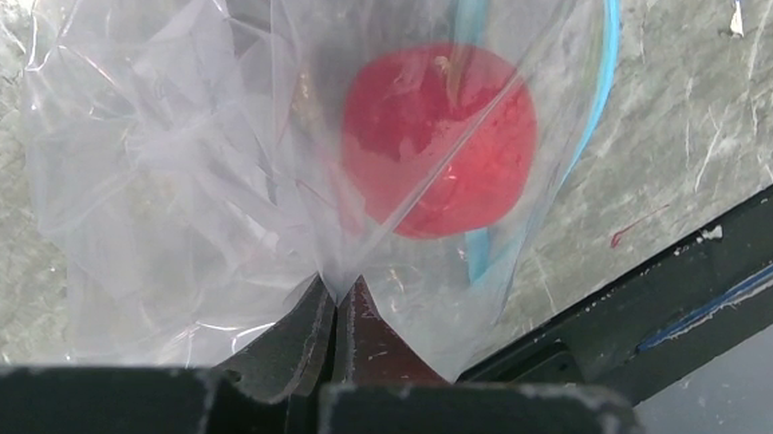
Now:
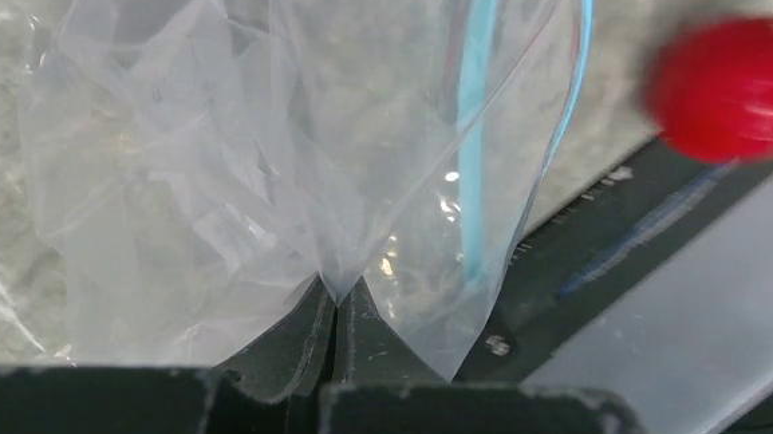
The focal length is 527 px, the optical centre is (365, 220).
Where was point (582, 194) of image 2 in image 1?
[672, 250]
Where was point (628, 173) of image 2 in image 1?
[719, 232]
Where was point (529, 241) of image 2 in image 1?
[612, 291]
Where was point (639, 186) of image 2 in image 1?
[736, 248]
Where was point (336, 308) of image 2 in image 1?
on the gripper
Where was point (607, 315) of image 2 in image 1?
[691, 378]
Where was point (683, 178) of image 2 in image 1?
out of view
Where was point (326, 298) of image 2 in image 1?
on the gripper
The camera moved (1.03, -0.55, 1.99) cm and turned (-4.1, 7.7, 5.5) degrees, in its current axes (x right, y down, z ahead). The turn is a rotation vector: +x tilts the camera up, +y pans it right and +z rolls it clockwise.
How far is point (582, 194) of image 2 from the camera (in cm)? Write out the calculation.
In image 1: (672, 250)
Lens distortion: small
Without the rotation = (672, 250) rotated by (4.1, -7.7, -5.5) degrees = (583, 187)
Shift in y = 187 - 194 = -7 px, too small to triangulate
Depth by eye ≈ 32.7 cm
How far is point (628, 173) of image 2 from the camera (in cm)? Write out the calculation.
In image 1: (719, 232)
Lens distortion: small
Without the rotation = (719, 232) rotated by (4.1, -7.7, -5.5) degrees = (623, 166)
Shift in y = 166 - 173 = -7 px, too small to triangulate
Depth by eye ≈ 33.3 cm
